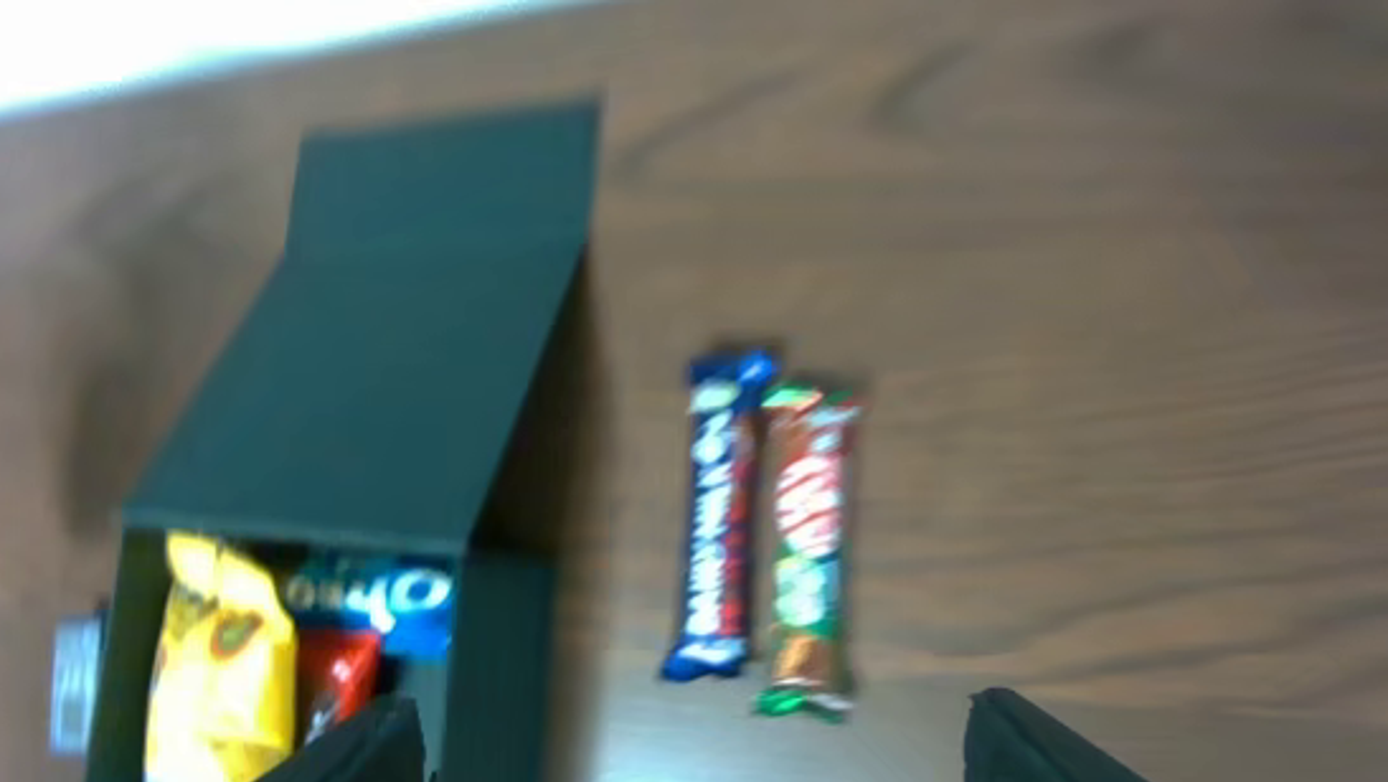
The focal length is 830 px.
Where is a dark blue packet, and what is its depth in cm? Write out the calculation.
Position in the image: (709, 648)
Opposite edges: (704, 674), (734, 355)
Apparent size = √((734 − 704)² + (674 − 355)²) = 320 px
Real size ≈ 14.1 cm
Depth = focal length × real size ÷ apparent size = 830 × 14.1 ÷ 320 = 36.6 cm
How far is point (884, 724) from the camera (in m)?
0.346
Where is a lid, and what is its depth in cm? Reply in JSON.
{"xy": [338, 440], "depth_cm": 38.5}
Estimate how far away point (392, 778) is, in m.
0.088
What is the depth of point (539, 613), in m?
0.392
